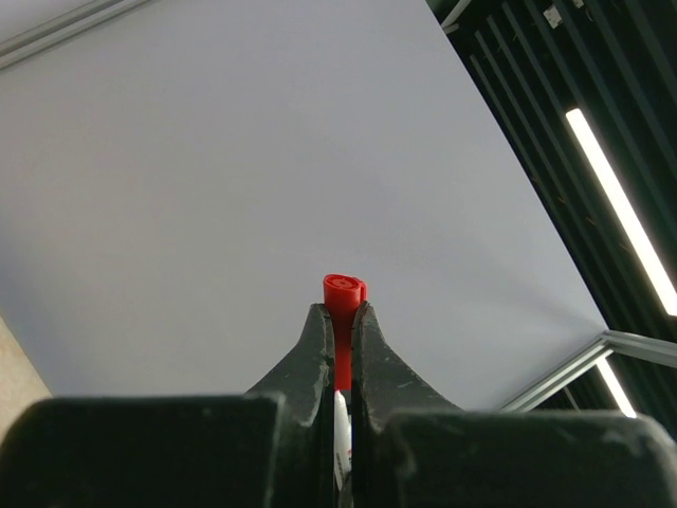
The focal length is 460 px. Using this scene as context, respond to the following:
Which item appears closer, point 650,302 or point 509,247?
point 509,247

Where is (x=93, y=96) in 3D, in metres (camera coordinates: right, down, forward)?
(-0.432, -0.277, 0.805)

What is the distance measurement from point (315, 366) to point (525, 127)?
3.074m

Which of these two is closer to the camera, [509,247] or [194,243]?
[194,243]

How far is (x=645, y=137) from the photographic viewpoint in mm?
2156

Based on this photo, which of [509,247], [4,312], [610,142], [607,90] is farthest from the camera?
[610,142]

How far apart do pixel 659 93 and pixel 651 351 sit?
1.689 meters

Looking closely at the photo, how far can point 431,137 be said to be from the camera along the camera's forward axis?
35.31 inches

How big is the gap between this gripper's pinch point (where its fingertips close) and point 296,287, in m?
0.709

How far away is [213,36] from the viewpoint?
2.750 feet

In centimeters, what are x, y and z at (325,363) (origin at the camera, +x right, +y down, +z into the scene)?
(-0.3, 2.2, 9.4)

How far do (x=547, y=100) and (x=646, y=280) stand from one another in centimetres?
120.0

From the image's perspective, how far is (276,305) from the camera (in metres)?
0.845

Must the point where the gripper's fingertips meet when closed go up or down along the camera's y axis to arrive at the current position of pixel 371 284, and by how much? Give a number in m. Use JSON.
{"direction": "down", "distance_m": 0.038}

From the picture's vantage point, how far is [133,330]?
80.4 centimetres

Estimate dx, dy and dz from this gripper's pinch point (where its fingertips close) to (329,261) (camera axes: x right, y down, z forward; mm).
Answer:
(-19, -4, 714)

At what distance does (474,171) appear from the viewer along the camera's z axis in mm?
909

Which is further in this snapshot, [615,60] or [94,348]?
[615,60]

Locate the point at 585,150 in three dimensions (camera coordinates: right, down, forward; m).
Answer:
(1.311, -0.548, 2.393)

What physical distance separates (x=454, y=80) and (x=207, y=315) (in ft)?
2.157

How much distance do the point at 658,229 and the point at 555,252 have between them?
75.16 inches

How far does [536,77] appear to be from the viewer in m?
2.558

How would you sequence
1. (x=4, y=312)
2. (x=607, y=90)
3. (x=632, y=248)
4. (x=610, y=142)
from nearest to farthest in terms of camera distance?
(x=4, y=312) < (x=607, y=90) < (x=610, y=142) < (x=632, y=248)

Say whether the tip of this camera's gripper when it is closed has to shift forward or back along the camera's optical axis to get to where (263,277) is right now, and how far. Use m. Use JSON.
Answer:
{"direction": "forward", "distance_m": 0.694}

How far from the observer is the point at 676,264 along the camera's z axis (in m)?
2.390

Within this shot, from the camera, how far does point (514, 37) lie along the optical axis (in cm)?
253.3

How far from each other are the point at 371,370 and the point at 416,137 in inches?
33.61
